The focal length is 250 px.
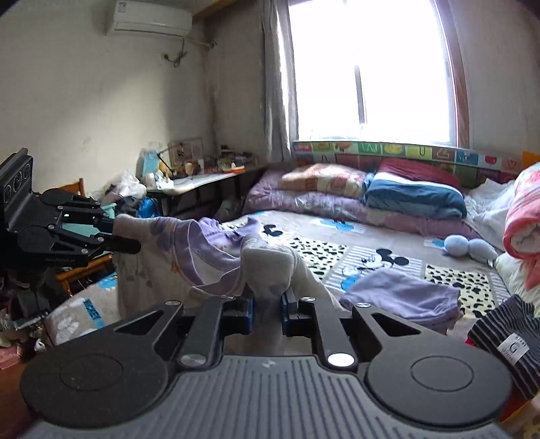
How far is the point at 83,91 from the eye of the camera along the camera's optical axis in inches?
52.19

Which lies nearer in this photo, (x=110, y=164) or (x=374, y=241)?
(x=374, y=241)

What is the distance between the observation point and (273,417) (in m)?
0.039

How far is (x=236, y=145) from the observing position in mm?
2252

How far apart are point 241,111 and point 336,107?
854mm

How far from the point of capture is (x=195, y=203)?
2.361 m

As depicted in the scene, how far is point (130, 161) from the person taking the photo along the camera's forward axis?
70.04 inches

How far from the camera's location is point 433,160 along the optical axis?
1290mm

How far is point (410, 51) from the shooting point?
1201 millimetres

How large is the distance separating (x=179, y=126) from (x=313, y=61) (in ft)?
4.289

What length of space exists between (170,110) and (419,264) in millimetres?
2211

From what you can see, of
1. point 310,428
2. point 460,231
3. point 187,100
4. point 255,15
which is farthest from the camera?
point 187,100

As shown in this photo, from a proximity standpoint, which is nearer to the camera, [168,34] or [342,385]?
[342,385]

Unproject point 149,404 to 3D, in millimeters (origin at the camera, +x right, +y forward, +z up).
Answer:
(-24, 38, -36)

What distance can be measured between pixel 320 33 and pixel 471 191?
1584 mm

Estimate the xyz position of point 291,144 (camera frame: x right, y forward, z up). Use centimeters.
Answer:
(19.0, 187.5, 65.3)

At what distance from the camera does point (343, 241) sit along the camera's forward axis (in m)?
1.067

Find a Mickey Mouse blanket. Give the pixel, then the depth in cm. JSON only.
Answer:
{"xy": [371, 257], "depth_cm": 91.1}

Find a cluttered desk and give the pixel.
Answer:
[189, 176]
